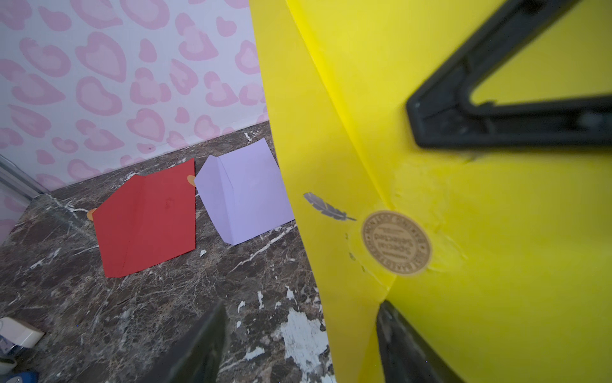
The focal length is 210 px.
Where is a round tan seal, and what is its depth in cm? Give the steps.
Location: (404, 258)
Opposite edges: (377, 260), (415, 223)
Apparent span = √((415 - 377)² + (260 - 223)²) = 53 px
Physical span ≈ 2.1 cm
Depth = focal length × physical span / apparent span = 210 × 2.1 / 53 = 8.3 cm
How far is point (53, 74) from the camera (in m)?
0.387
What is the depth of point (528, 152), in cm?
5.4
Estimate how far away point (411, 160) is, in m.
0.070
